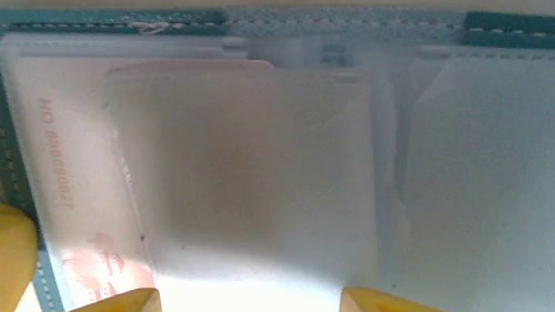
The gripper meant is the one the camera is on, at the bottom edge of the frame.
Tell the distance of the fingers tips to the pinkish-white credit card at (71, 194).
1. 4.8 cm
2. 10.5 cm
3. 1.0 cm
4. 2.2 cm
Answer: 1.
